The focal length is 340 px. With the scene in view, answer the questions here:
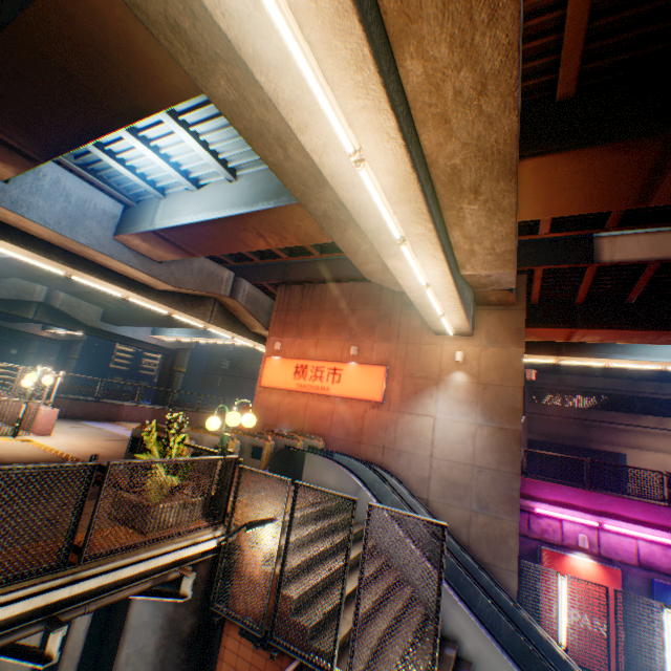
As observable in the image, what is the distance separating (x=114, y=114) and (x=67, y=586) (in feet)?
27.6

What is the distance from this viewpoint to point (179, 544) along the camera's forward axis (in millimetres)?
5363

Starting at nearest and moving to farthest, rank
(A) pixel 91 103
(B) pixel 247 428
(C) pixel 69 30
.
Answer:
(C) pixel 69 30
(A) pixel 91 103
(B) pixel 247 428

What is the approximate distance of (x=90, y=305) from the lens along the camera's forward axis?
106 feet

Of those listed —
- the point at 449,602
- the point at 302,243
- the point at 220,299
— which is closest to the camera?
the point at 449,602

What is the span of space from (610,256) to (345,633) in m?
14.2

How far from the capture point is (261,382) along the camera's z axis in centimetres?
1742

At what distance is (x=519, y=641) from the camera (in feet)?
28.1

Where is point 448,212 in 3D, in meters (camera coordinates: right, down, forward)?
(2.41, -2.63, 7.18)

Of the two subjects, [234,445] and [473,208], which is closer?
[473,208]

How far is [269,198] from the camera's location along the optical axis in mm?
9711

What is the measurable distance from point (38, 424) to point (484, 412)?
618 inches

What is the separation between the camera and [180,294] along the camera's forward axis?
17.6 metres

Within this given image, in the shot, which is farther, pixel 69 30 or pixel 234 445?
pixel 234 445

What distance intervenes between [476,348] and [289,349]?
896 centimetres

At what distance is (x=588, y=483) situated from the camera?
46.7 feet

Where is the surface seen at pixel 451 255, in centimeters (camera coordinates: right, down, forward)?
(296, -205, 856)

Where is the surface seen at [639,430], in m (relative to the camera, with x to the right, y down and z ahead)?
(26.62, 8.32, 29.42)

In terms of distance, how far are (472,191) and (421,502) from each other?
1089 centimetres

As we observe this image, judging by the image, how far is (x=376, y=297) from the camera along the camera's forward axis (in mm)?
15992

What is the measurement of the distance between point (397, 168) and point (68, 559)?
6811mm

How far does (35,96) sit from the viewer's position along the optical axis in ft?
23.0

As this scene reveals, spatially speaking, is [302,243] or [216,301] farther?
[216,301]
